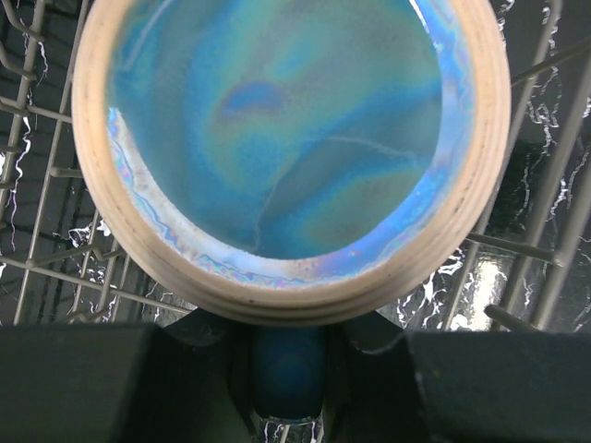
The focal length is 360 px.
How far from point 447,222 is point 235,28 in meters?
0.06

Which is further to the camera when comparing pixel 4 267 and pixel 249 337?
pixel 4 267

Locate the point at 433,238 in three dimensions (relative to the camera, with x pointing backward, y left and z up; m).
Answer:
(-0.070, -0.027, -0.003)

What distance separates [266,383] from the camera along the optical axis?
87 millimetres

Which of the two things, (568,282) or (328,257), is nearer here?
(328,257)

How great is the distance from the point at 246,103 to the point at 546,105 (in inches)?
11.50

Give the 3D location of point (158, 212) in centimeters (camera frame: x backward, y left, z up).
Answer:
(-7.7, 3.0, 0.3)

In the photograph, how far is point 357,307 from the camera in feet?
0.25

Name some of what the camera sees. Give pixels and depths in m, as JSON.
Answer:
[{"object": "blue mug", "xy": [278, 138], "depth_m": 0.078}]

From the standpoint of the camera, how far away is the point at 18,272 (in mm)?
293

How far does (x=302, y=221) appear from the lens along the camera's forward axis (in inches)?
3.07

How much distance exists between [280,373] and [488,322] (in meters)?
0.26

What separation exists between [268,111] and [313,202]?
2.2 cm

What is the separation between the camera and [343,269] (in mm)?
74

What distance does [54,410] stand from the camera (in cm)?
2.9

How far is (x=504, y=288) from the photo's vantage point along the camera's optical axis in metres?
0.29

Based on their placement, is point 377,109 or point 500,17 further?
point 500,17

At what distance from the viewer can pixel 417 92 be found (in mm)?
72
